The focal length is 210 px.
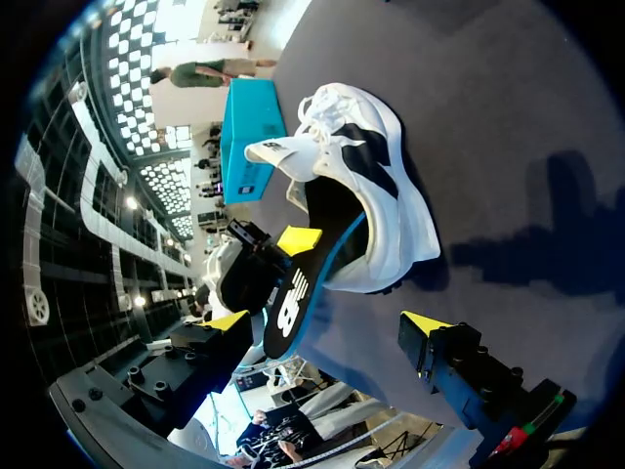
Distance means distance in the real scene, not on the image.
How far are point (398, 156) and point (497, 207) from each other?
121 mm

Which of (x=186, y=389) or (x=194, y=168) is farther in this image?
(x=194, y=168)

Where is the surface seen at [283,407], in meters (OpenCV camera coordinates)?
(-0.613, 2.426, 2.196)

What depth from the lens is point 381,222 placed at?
0.552ft

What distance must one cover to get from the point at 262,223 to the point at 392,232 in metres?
0.695

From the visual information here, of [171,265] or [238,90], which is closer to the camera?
[238,90]

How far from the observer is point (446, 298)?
7.79 inches

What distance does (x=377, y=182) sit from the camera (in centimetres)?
17.8

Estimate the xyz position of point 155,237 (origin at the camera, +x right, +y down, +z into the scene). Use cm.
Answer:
(-596.5, -8.0, 537.9)

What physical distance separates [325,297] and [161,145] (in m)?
7.216

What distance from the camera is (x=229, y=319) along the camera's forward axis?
3.59 inches

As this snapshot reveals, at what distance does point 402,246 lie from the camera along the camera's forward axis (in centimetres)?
17.9

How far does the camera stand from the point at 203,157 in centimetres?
562.1

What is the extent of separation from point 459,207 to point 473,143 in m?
0.067

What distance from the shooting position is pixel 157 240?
215.10 inches

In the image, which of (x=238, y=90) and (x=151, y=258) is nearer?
(x=238, y=90)

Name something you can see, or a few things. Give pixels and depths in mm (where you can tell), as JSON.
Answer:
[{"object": "shoe", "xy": [376, 187], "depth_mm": 175}, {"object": "insole", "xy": [294, 294]}]

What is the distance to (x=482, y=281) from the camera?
0.158 meters
